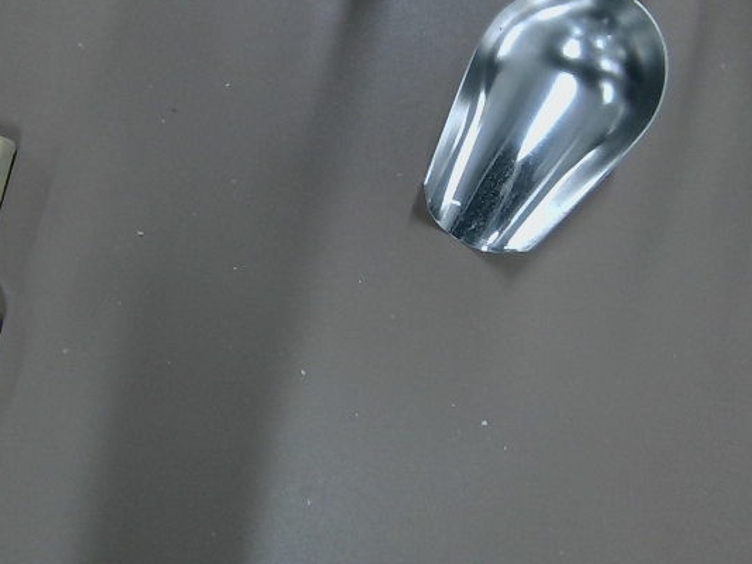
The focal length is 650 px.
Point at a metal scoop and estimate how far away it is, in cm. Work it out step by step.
Position in the image: (564, 82)
Endpoints: (501, 12), (654, 114)
Apparent span = √((654 − 501)² + (114 − 12)²) = 184 px
True span ≈ 9.5 cm
Depth = focal length × true span ÷ apparent span = 650 × 9.5 ÷ 184 = 33.6 cm
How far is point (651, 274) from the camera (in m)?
0.363
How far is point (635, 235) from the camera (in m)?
0.365
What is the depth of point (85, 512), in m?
0.345
